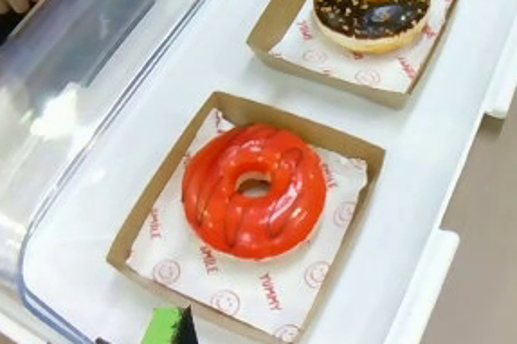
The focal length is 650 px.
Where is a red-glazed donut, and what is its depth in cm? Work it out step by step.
Location: (247, 227)
Edges: (182, 191), (325, 191)
Size in the image = 325 - 182 = 143 px
Actual size ≈ 9.1 cm
Depth = focal length · actual size / size in the image = 650 · 9.1 / 143 = 41.4 cm
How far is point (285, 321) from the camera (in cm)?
39.0
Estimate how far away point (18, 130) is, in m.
0.31
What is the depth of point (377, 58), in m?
0.50
